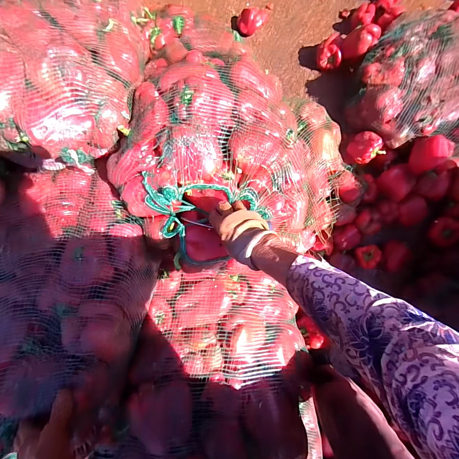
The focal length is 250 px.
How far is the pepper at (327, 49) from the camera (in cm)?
93.2
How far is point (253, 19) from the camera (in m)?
0.973
